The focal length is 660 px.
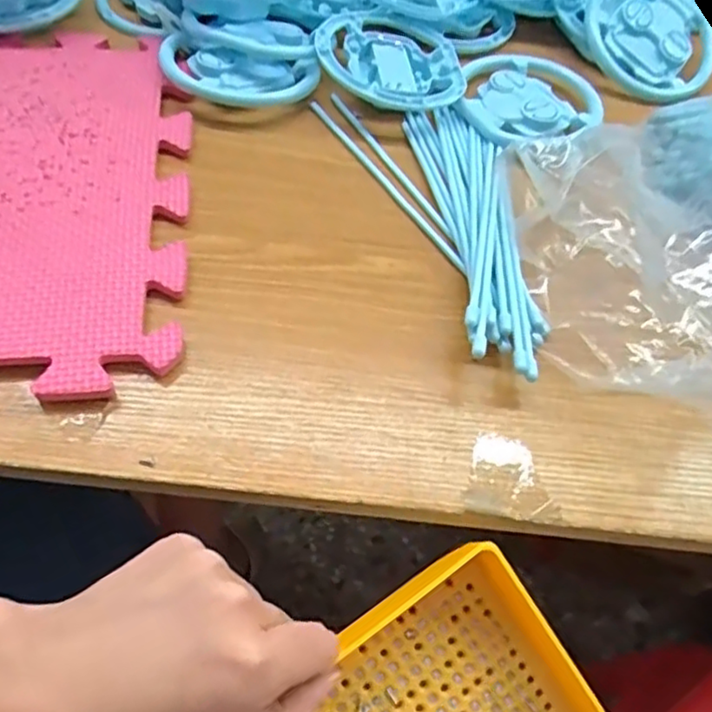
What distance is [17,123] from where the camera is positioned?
0.39m

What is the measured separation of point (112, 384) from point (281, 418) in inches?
3.14

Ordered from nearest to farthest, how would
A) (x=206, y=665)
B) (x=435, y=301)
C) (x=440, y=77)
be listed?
(x=206, y=665) → (x=435, y=301) → (x=440, y=77)

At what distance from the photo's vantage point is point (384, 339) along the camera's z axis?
0.34 m

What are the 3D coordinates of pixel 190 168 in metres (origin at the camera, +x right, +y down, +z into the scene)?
(-0.100, -0.113, 0.397)

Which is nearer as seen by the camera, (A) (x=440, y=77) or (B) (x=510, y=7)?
(A) (x=440, y=77)

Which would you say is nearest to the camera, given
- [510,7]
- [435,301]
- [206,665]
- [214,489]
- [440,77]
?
[206,665]

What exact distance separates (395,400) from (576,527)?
10.1 cm

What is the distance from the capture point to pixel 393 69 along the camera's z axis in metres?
0.45

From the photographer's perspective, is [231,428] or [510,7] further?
[510,7]

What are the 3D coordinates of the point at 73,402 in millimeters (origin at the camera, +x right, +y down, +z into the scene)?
(-130, 21, 301)

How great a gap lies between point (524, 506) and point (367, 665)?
3.89 inches

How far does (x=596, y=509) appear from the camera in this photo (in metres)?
0.30

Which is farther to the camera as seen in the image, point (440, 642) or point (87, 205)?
point (87, 205)

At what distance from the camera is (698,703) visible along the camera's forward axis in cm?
51.2

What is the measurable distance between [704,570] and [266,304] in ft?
2.89

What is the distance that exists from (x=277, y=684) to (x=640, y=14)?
0.52m

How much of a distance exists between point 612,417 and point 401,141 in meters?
0.23

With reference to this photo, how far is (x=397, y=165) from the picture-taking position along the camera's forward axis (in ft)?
1.38

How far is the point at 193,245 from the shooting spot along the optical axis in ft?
1.19

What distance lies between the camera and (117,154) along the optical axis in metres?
0.39

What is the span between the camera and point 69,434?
29.6cm

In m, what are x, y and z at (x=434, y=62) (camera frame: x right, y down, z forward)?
(0.055, -0.208, 0.463)
